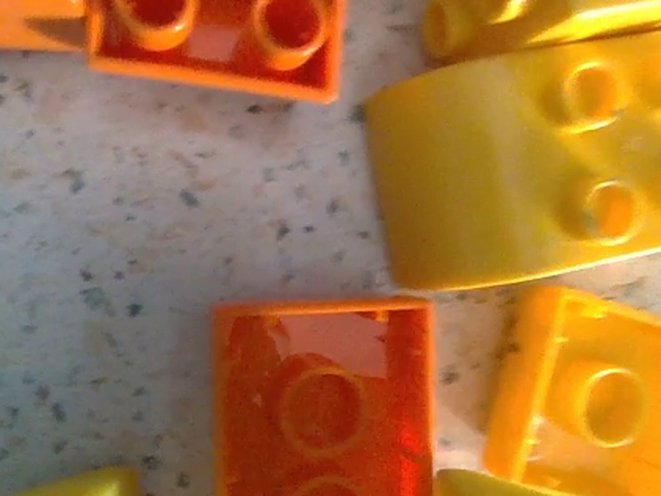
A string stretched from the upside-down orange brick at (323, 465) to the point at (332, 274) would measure 30mm.
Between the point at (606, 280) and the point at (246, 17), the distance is 78mm.
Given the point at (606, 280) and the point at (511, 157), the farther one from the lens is the point at (606, 280).
